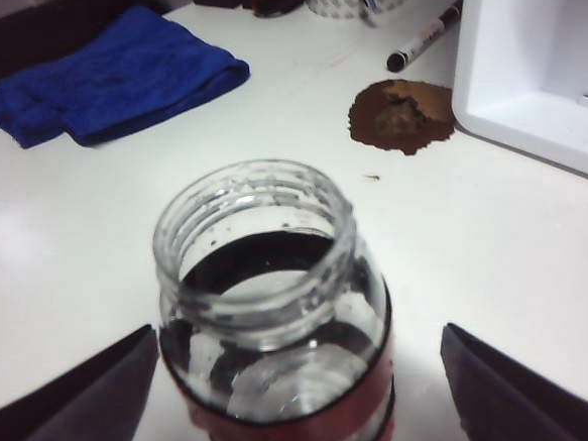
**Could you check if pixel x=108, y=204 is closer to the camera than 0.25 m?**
Nope.

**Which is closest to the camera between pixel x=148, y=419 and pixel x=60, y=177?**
Pixel x=148, y=419.

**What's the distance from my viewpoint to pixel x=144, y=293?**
0.271 m.

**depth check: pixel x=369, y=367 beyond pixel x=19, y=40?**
Nope.

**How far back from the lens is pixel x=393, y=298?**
0.248 m.

